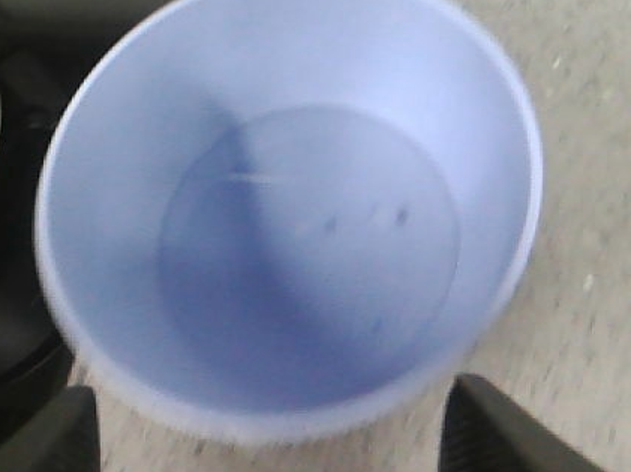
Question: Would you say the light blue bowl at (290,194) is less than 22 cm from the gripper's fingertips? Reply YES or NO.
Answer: YES.

